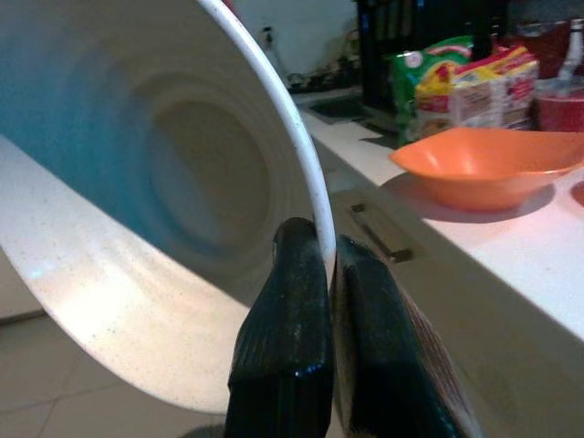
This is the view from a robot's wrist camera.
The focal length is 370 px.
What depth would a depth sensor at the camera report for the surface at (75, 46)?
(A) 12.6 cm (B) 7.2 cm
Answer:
(A)
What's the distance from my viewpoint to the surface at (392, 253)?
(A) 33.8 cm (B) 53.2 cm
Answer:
(B)
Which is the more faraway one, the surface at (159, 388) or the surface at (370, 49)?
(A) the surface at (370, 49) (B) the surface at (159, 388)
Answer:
(A)
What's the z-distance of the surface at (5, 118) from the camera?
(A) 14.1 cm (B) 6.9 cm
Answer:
(A)
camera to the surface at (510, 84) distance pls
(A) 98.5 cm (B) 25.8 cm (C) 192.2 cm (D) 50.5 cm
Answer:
(D)
